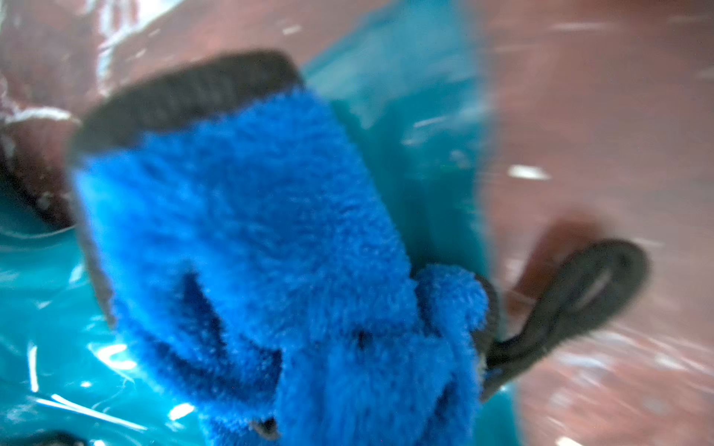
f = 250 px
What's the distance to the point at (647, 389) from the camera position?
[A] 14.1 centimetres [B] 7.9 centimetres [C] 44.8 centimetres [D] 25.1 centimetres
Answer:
[B] 7.9 centimetres
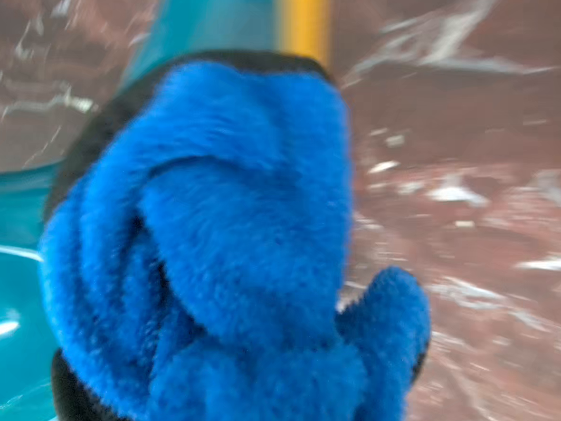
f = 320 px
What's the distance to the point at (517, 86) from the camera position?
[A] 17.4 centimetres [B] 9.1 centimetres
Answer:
[A] 17.4 centimetres
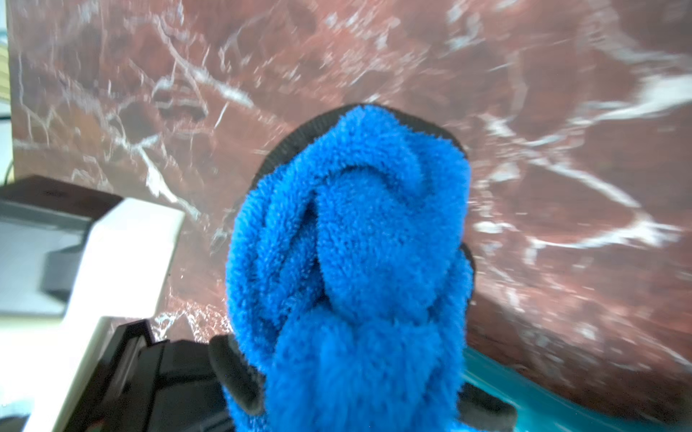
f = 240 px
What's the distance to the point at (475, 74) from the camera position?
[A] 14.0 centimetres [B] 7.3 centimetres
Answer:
[A] 14.0 centimetres
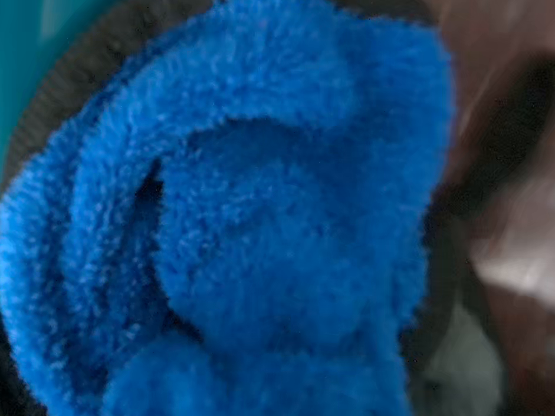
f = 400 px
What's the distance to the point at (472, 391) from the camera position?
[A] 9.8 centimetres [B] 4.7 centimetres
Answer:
[A] 9.8 centimetres
